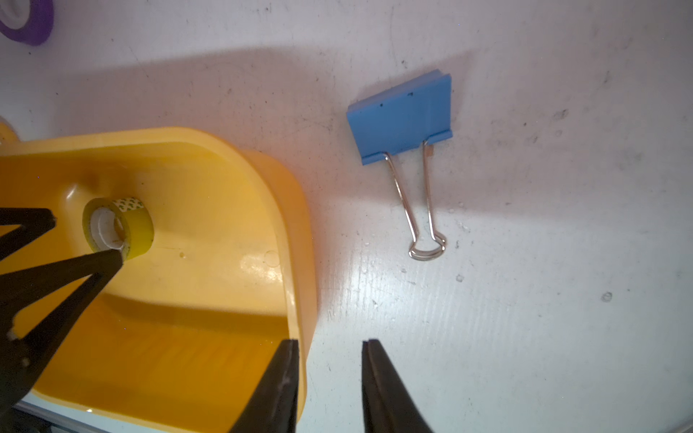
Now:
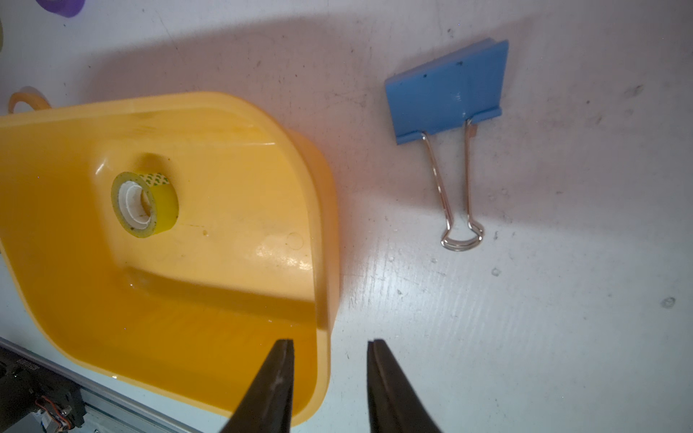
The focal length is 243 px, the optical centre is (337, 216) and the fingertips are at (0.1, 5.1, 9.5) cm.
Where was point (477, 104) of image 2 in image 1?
[431, 128]
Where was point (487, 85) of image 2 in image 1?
[436, 112]
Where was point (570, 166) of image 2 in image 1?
[515, 180]
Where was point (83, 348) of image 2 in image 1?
[55, 383]
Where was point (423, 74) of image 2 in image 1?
[379, 103]
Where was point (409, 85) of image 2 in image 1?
[368, 113]
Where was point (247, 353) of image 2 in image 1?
[228, 373]
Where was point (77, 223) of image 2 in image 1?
[45, 253]
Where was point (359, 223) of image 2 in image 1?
[333, 239]
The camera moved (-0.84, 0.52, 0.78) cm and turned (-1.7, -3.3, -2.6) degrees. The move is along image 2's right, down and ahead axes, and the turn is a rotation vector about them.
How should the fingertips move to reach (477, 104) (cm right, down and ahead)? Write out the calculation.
In image 1: (431, 128)
Lens distortion: small
Without the rotation = (431, 128) rotated by (1.7, 3.3, 2.6) degrees = (453, 122)
Parallax in x = 453 - 477 = -24 px
Pixels from centre = 453 - 337 = 116 px
Depth = (focal length * move right - pixels from centre * move ahead) / parallax = (243 * (-0.84) - 116 * 0.78) / (-24) = (-204.12 - 90.48) / (-24) = -294.6 / (-24) = 12.3 cm
Right of the camera ≈ 7.2 cm
Down from the camera ≈ -5.3 cm
Offset = (right, down, depth) - fingertips = (7.2, -5.3, 12.3) - (0.1, 5.1, 9.5) = (7.1, -10.4, 2.8) cm
Between the fingers? no
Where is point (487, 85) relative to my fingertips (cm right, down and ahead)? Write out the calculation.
In image 1: (436, 112)
Lens distortion: small
Without the rotation = (436, 112) rotated by (1.7, 3.3, 2.6) degrees = (459, 106)
Parallax in x = 459 - 487 = -28 px
Pixels from centre = 459 - 337 = 122 px
Depth = (focal length * move right - pixels from centre * move ahead) / parallax = (243 * (-0.84) - 122 * 0.78) / (-28) = (-204.12 - 95.16) / (-28) = -299.28 / (-28) = 10.7 cm
Right of the camera ≈ 6.6 cm
Down from the camera ≈ -5.4 cm
Offset = (right, down, depth) - fingertips = (6.6, -5.4, 10.7) - (0.1, 5.1, 9.5) = (6.5, -10.5, 1.2) cm
Between the fingers? no
